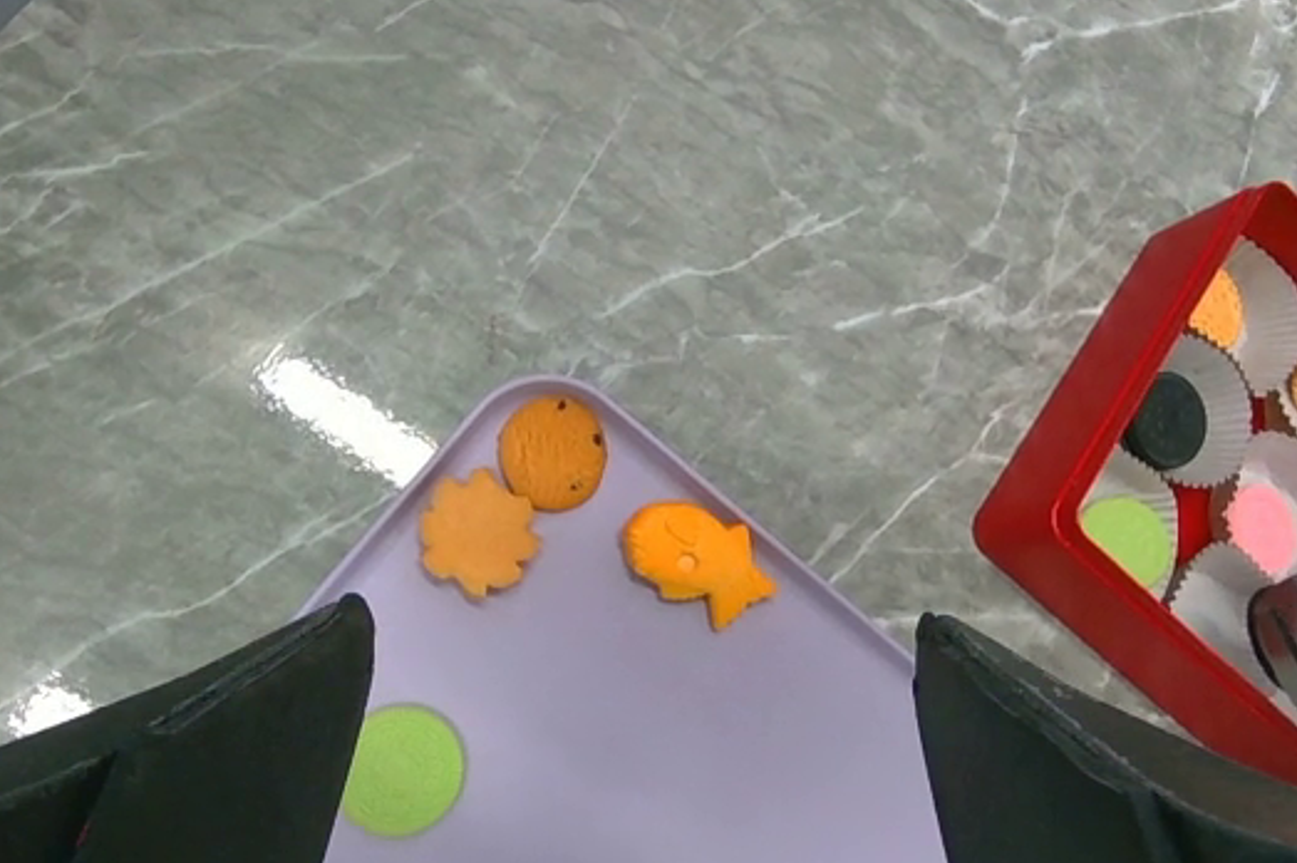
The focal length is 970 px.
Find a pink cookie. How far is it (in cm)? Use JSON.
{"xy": [1263, 526], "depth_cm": 45.9}
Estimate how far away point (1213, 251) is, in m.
0.410
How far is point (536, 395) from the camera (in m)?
0.370
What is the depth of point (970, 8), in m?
0.456
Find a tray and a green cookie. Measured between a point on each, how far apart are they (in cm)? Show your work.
Tray: at (690, 829), depth ≈ 37.2 cm
Green cookie: at (410, 762), depth ≈ 34.0 cm
Difference across the image ≈ 10.4 cm
Depth difference = 37.2 − 34.0 = 3.2 cm
Straight-line distance = √(difference across the image² + depth difference²) = √(10.4² + 3.2²) = 10.9 cm
